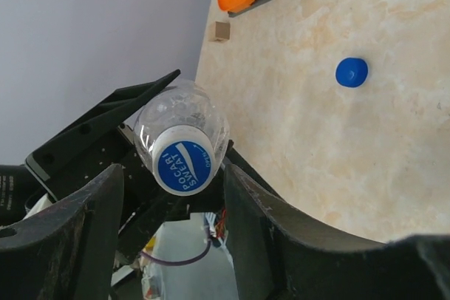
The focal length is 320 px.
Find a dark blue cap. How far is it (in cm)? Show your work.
Location: (351, 74)
Opposite edges: (351, 58), (351, 87)
Span in the image = 87 - 58 = 29 px
Real span ≈ 3.0 cm
Depth = focal length · real span / span in the image = 320 · 3.0 / 29 = 33.1 cm
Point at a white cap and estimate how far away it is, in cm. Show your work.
Location: (185, 167)
Opposite edges: (172, 127), (193, 194)
Span in the image = √((193 - 172)² + (194 - 127)²) = 70 px
Real span ≈ 3.3 cm
Depth = focal length · real span / span in the image = 320 · 3.3 / 70 = 15.1 cm
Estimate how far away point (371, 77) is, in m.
0.31
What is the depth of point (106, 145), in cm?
26.7
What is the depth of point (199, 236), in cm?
66.9
